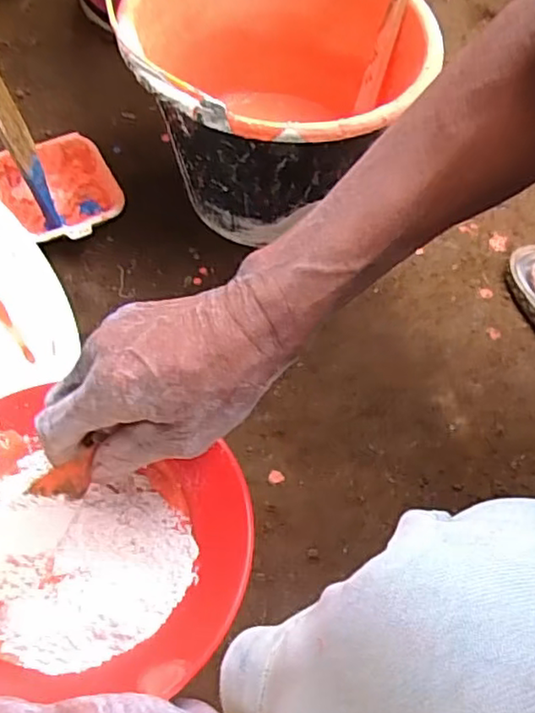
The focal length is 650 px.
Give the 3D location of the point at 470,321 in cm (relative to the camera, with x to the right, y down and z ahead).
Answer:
(21.6, -3.7, 68.6)

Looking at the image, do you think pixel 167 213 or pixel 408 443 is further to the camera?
pixel 167 213

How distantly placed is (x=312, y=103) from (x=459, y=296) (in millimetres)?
288

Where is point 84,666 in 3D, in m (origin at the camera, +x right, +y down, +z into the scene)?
(-0.093, 0.158, 0.322)

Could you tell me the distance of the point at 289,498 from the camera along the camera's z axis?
562 mm

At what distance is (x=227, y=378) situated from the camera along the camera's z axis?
30.4 cm

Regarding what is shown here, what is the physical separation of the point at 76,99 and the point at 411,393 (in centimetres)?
55.6

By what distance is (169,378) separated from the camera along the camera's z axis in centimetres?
29.8

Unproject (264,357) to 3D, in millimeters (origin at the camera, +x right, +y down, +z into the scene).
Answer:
(-2, 1, 307)

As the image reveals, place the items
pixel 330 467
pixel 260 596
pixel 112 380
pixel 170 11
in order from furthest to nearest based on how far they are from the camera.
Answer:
pixel 170 11 > pixel 330 467 > pixel 260 596 > pixel 112 380

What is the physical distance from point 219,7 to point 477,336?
1.454ft

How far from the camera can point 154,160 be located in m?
0.79

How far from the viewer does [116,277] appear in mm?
685

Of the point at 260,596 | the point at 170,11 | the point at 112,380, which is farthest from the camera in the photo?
the point at 170,11

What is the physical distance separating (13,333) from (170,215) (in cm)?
23.3

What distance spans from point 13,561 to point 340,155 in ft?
1.40

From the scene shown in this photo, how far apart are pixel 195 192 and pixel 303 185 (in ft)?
0.44

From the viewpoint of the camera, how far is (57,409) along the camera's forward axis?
31.0cm

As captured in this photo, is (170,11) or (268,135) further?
(170,11)

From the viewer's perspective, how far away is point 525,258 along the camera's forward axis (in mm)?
718

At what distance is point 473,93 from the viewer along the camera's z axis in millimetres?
283

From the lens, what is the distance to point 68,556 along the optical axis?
0.36 meters

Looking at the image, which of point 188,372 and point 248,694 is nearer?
point 248,694
